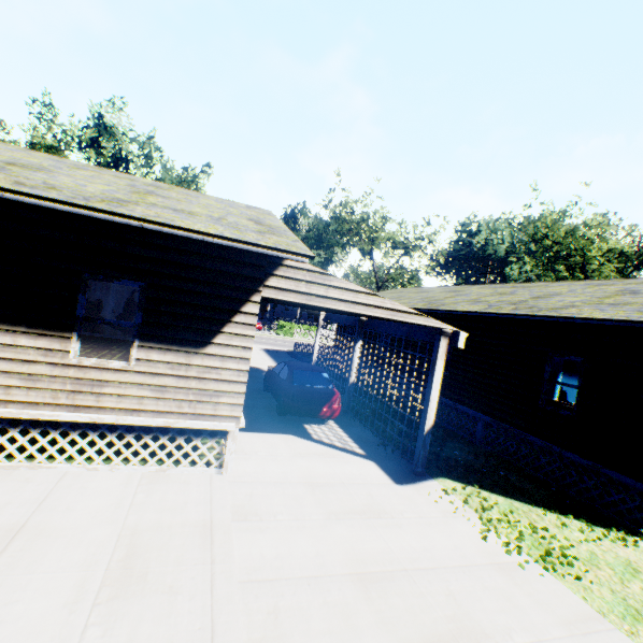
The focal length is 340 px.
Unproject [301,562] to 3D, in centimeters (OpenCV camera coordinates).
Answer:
(-29, 344, 487)

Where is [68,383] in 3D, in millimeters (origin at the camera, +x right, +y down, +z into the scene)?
(-4455, 1089, 5945)

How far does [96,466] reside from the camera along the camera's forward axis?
20.4 ft

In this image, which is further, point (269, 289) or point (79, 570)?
point (269, 289)

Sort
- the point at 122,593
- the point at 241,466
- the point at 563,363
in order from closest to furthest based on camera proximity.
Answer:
the point at 122,593 < the point at 241,466 < the point at 563,363

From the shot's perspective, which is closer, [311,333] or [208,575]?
[208,575]

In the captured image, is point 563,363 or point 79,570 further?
point 563,363

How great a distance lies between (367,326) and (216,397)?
25.1 feet

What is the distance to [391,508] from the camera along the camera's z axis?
6.81 metres

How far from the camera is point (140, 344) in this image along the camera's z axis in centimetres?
626

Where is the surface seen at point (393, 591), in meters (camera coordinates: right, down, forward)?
(0.96, 3.66, 4.65)

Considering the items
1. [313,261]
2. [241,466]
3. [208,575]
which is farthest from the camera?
[313,261]

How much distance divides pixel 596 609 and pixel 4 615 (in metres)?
7.46

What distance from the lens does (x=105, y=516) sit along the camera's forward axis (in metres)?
5.08

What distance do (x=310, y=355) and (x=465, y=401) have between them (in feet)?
55.3

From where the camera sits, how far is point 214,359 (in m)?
6.69

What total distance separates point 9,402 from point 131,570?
3.70 meters

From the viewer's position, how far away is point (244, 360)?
22.6ft

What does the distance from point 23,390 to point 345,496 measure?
6165 millimetres

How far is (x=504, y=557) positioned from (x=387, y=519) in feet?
6.47

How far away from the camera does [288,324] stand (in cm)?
4391

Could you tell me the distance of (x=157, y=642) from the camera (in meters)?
3.41

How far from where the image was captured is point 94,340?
13.7m
